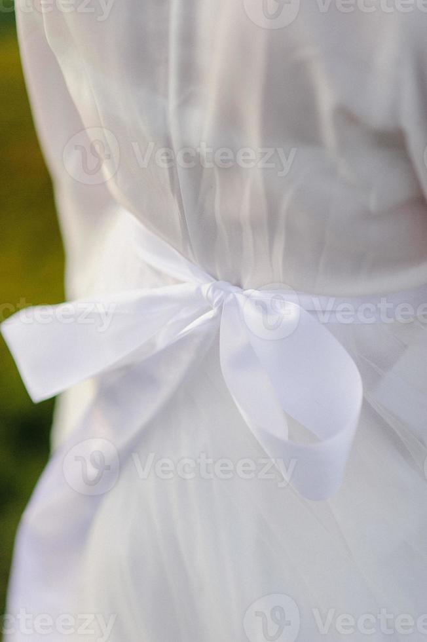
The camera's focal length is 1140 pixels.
### How long is the bow knot from one end to the other, in centimeters? Round it. Just the number.
2

### Where along the depth axis is the bow knot, counting from the camera, in centimeters? Round it. Just the number.
66

